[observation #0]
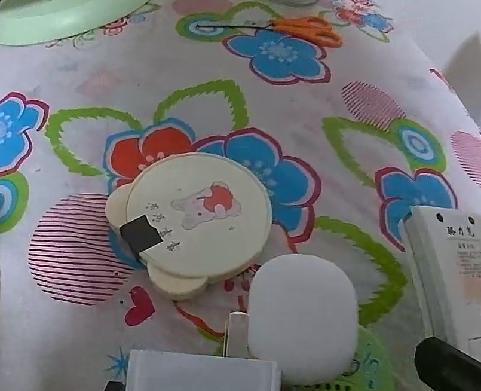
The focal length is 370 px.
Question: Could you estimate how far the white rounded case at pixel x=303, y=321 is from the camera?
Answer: 136 mm

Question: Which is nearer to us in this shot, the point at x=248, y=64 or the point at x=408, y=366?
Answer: the point at x=408, y=366

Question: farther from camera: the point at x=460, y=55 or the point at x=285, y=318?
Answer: the point at x=460, y=55

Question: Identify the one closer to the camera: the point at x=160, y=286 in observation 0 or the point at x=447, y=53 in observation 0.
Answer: the point at x=160, y=286 in observation 0

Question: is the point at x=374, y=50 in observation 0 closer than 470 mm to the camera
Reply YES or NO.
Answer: YES

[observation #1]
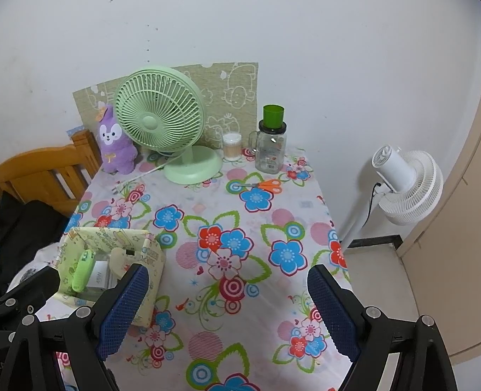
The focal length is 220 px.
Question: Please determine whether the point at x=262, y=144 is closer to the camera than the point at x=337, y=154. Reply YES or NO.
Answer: YES

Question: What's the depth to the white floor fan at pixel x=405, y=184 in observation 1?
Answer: 575 mm

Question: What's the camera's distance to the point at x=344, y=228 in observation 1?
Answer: 1062 mm

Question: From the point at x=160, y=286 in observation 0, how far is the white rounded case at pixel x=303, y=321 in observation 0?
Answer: 64 mm

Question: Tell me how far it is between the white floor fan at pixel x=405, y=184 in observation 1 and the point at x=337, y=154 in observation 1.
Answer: 283 mm

